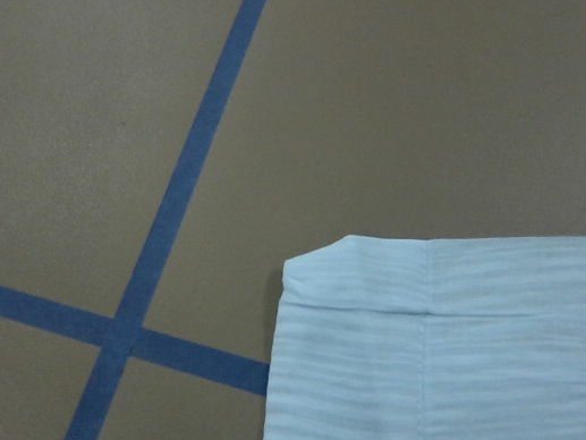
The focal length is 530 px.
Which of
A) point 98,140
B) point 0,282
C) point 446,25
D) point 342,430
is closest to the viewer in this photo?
point 342,430

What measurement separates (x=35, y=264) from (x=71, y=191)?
0.03 meters

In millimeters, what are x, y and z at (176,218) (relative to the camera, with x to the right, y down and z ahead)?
(-43, -1, 193)

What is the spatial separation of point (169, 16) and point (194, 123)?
0.190 ft

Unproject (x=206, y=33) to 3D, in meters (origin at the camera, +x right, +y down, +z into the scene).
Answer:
(-0.037, -0.080, 0.228)

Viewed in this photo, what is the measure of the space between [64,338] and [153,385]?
0.116ft

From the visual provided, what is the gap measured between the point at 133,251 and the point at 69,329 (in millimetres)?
34

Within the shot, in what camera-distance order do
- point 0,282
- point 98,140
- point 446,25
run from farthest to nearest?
point 446,25 > point 98,140 > point 0,282

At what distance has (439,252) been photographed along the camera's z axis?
0.612 feet

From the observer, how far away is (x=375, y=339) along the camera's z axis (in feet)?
0.57

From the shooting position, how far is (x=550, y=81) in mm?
218

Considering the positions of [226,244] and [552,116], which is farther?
[552,116]

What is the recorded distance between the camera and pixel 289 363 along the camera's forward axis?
16.9 cm

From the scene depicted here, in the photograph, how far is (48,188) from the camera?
0.20 m

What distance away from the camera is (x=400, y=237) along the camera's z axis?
0.623 ft

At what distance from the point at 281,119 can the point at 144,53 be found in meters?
0.07

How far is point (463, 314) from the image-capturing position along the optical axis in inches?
6.97

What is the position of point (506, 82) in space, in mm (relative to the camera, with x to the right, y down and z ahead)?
(86, -56, 218)

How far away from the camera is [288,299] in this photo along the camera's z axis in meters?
0.18

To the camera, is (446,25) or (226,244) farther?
(446,25)

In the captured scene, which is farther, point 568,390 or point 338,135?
point 338,135

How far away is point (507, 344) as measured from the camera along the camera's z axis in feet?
0.57

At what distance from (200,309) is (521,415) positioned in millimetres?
108
